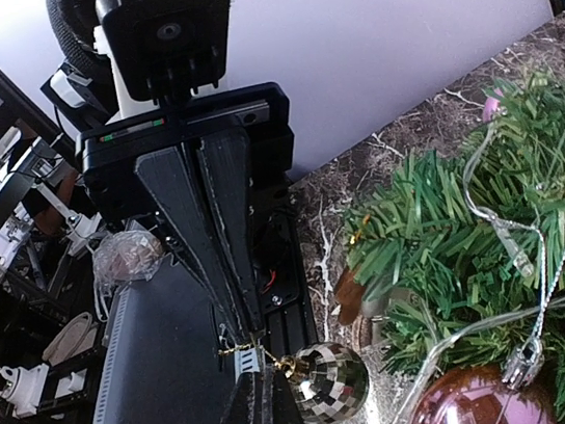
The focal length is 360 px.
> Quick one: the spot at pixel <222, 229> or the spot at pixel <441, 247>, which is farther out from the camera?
the spot at pixel <222, 229>
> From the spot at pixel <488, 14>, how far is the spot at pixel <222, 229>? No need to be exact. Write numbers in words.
seventy centimetres
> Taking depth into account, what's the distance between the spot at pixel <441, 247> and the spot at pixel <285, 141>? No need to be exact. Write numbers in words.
ten centimetres
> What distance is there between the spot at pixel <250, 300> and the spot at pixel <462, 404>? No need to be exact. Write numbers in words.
eight centimetres
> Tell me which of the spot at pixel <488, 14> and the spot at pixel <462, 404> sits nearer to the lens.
the spot at pixel <462, 404>
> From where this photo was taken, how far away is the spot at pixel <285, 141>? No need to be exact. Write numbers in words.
eighteen centimetres
